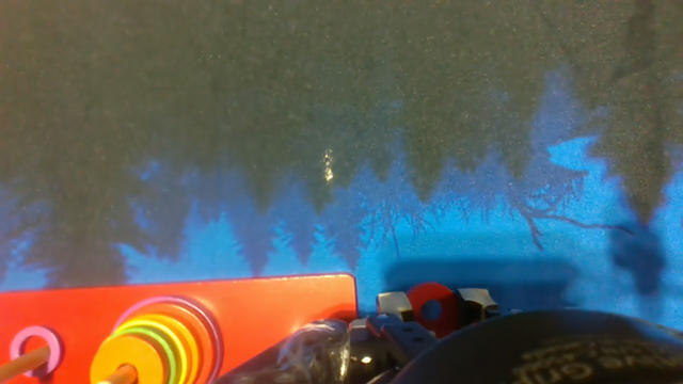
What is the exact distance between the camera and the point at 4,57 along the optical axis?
0.815 feet

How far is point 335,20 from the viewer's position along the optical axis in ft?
0.81

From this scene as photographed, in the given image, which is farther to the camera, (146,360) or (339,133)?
(339,133)

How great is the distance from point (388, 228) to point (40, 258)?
0.18 meters

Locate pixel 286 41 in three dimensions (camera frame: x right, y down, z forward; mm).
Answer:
(-32, -78, 246)

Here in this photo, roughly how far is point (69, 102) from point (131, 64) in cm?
3.7

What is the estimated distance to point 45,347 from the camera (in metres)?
0.23

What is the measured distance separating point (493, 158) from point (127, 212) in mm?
186

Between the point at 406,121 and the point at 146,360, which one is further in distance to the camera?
the point at 406,121

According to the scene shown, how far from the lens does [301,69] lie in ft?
0.80

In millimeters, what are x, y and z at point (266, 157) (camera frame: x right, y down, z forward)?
(-42, -19, 244)

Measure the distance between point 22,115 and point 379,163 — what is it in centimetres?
18.3

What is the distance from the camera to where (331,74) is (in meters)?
0.24

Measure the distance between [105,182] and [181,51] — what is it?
0.08 meters

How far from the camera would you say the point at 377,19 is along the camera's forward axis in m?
0.24

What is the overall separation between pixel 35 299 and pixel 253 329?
0.11 metres

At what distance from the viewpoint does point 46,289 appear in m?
0.24

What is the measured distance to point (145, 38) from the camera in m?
0.25

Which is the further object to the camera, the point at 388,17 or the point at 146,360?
the point at 388,17

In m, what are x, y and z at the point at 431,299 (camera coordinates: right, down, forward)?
(0.035, 0.044, 0.204)

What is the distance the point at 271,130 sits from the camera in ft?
0.80
